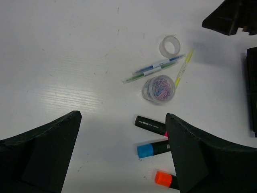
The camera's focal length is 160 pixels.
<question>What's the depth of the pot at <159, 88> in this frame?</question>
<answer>Approximately 33.1 centimeters.</answer>
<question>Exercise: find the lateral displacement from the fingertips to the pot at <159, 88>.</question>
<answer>Best guess: 6.9 centimeters to the right.</answer>
